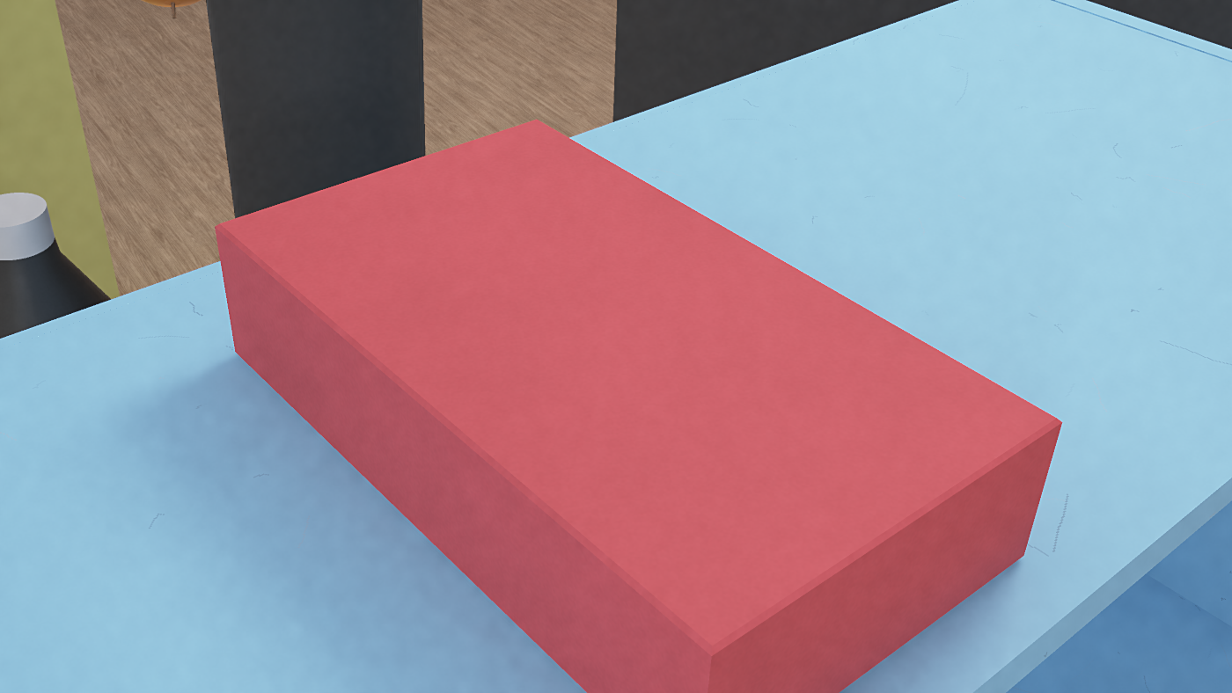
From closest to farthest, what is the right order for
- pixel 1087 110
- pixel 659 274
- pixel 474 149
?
pixel 659 274, pixel 474 149, pixel 1087 110

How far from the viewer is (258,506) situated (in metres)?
0.245

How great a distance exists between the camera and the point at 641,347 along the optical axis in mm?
234

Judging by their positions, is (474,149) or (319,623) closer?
(319,623)

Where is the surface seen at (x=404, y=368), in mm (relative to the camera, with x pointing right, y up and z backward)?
(-36, -4, -227)

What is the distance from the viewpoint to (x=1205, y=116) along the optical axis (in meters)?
0.398

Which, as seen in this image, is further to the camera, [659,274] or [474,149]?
[474,149]

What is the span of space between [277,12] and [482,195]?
0.248 meters

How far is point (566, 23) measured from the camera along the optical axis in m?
3.386

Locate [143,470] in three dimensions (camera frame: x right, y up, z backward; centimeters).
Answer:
(-9.0, -2.4, -25.2)

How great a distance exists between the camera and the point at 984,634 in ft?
0.738

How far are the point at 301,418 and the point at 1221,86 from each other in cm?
31.0

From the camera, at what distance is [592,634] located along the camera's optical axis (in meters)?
0.202

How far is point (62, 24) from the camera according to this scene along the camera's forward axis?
3.277 meters

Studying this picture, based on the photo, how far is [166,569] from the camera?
0.231m

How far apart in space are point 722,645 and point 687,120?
231mm
